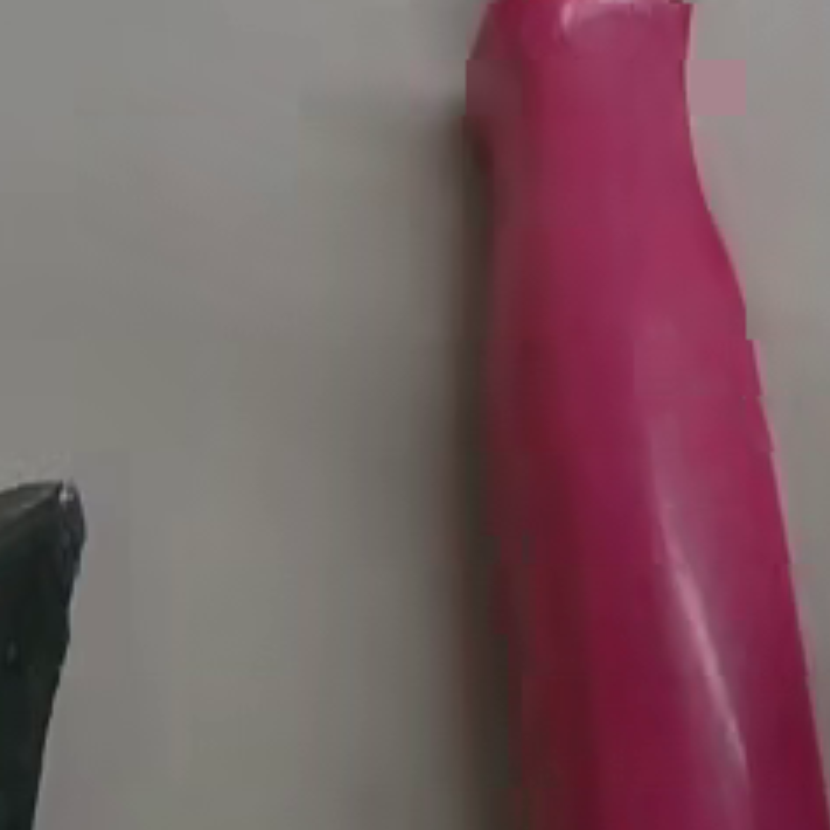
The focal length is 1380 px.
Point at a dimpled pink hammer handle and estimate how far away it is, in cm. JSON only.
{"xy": [681, 824], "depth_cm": 9.2}
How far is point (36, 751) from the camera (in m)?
0.085
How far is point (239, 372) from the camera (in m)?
0.112
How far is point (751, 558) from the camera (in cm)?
9.9
